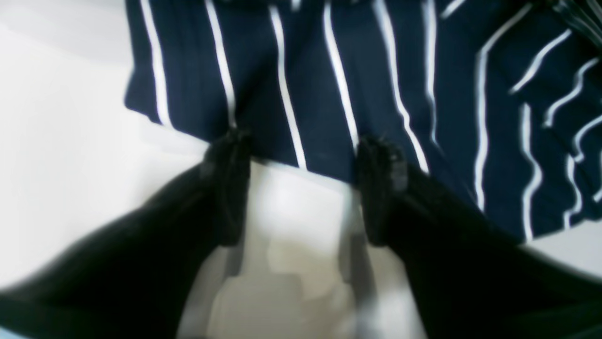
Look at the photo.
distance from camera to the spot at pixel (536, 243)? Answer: 13.0 cm
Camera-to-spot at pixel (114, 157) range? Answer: 11.3 cm
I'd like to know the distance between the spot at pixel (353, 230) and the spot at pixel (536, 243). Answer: 9.6 cm
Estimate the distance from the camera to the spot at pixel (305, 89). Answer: 11.8 cm
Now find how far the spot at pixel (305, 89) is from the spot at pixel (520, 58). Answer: 11.6 cm
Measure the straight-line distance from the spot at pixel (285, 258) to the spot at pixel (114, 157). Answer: 9.0 cm
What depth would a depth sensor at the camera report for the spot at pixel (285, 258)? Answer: 12.2 cm
